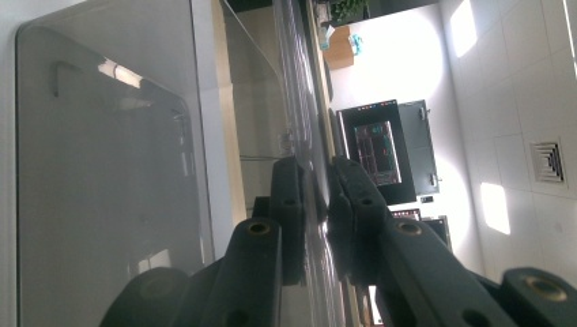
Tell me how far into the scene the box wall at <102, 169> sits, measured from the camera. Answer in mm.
roughly 188 millimeters

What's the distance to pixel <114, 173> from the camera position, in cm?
roughly 19.8 centimeters

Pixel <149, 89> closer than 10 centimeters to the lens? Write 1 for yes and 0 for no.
0

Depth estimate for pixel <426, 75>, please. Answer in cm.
roughly 380.8 centimeters

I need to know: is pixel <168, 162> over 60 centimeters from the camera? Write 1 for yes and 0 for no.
0

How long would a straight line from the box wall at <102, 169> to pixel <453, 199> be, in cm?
roughly 426.3 centimeters

